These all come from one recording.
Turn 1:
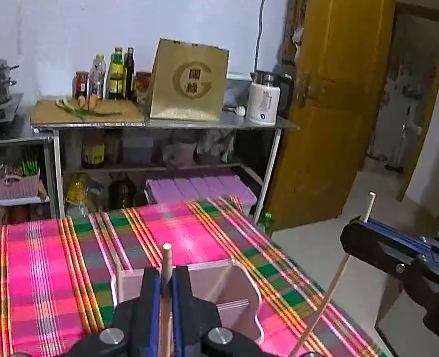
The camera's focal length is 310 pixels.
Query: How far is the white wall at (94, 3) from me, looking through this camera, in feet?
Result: It's 3.9 ft away.
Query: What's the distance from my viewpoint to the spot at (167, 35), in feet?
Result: Roughly 4.7 ft from the viewpoint.
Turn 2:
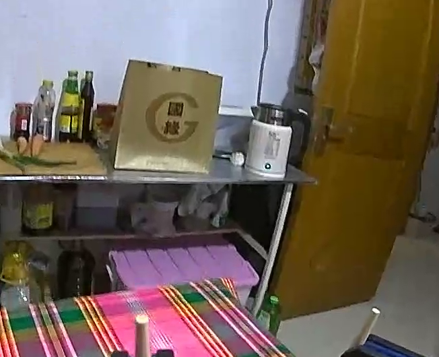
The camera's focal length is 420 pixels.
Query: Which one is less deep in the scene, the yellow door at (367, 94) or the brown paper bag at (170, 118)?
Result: That would be the brown paper bag.
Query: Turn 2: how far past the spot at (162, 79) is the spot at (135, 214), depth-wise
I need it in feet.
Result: 1.4 ft, approximately.
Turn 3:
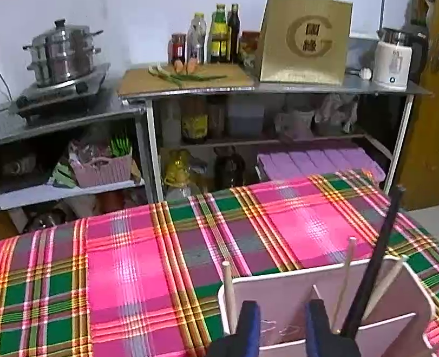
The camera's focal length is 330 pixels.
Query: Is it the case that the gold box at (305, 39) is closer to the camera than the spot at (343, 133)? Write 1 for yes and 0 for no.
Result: 1
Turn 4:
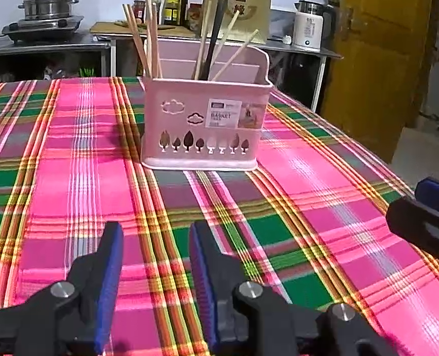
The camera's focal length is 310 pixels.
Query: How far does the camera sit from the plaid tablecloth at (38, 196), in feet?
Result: I'd estimate 0.9 ft.
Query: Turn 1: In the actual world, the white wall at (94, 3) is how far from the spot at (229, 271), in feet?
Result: I get 4.6 ft.
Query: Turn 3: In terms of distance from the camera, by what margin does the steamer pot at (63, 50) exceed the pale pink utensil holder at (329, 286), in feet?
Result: Roughly 2.5 ft farther from the camera.
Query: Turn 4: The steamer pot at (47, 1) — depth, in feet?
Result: Roughly 3.4 ft from the viewpoint.
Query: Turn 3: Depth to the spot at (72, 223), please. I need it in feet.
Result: Maybe 1.6 ft.
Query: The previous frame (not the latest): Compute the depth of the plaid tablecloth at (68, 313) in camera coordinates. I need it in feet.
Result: I'd say 1.2 ft.
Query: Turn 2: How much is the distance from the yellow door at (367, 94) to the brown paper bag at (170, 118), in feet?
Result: It's about 2.9 ft.
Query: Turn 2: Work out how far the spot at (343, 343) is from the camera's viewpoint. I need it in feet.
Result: 5.7 ft, roughly.
